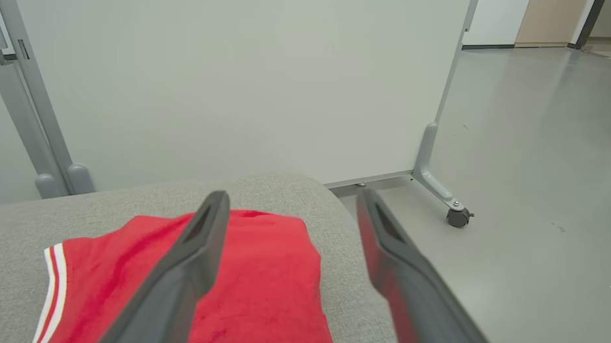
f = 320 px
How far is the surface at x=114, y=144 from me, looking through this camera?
25.9 in
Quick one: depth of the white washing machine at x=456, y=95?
not visible
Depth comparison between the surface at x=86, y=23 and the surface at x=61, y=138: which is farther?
the surface at x=61, y=138
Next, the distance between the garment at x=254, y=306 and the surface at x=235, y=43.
22.6 in
